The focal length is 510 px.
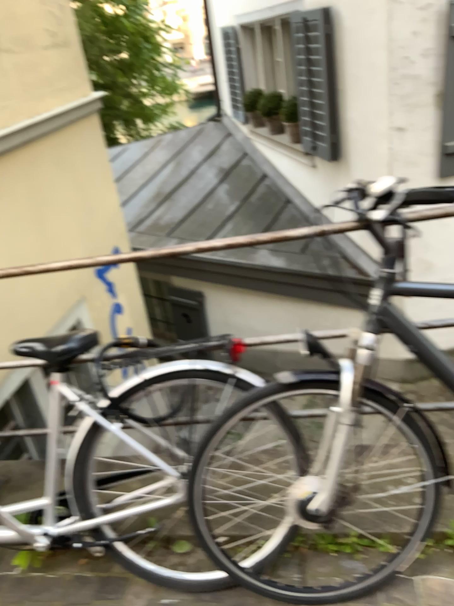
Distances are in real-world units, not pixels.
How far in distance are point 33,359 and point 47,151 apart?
2116mm

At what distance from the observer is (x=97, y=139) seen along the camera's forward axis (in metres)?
3.80

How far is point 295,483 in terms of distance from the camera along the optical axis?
4.94 feet

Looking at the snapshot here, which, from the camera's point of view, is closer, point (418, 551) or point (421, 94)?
point (418, 551)

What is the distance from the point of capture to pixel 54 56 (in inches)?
128

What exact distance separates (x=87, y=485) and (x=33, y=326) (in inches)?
63.8

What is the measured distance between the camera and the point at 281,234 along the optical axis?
1.32m

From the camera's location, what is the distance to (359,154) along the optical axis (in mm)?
4215

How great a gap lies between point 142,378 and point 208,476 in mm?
522

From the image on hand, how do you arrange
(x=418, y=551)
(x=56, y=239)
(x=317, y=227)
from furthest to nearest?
(x=56, y=239)
(x=418, y=551)
(x=317, y=227)

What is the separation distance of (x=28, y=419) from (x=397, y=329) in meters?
2.40

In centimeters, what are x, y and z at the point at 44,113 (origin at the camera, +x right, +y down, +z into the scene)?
(-112, -115, 312)

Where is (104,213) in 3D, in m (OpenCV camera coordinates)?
(-0.96, -0.68, 3.95)

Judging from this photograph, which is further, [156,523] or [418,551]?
[156,523]

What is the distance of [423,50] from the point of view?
3.52 meters

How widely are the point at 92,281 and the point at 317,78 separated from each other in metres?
2.56

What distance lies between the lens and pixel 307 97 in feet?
15.0

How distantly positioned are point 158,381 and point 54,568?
0.82 m

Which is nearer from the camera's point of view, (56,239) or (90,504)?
(90,504)

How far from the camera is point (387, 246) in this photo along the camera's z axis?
46.8 inches

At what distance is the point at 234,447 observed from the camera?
6.58 feet

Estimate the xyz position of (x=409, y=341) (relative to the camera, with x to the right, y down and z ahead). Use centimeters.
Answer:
(46, 10, 131)

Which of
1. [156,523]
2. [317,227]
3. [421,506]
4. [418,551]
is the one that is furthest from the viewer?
[156,523]
